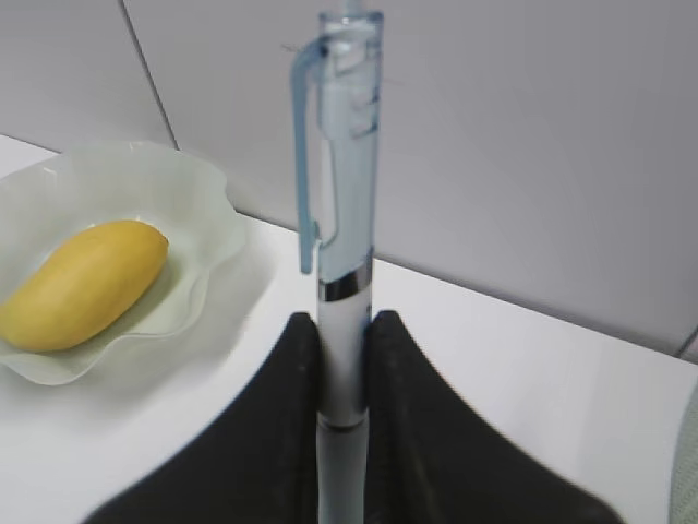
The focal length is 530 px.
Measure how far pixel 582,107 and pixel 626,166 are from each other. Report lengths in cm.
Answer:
4.1 cm
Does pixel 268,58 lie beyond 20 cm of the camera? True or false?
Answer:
true
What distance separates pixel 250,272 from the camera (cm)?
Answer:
41.3 cm
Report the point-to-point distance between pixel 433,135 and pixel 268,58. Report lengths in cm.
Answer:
11.4 cm
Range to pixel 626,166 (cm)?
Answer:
28.4 cm
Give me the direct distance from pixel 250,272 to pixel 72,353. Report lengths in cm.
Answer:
13.1 cm
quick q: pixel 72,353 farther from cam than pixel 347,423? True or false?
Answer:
true
